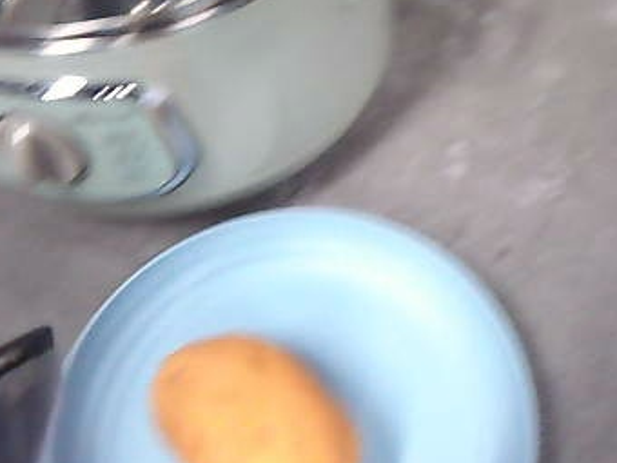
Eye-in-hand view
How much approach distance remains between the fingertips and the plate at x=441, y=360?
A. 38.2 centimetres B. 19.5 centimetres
B. 19.5 centimetres
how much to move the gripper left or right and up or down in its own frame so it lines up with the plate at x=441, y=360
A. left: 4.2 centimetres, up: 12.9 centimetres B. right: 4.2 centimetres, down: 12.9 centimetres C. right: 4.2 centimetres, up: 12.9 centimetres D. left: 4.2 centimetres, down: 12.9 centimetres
B. right: 4.2 centimetres, down: 12.9 centimetres
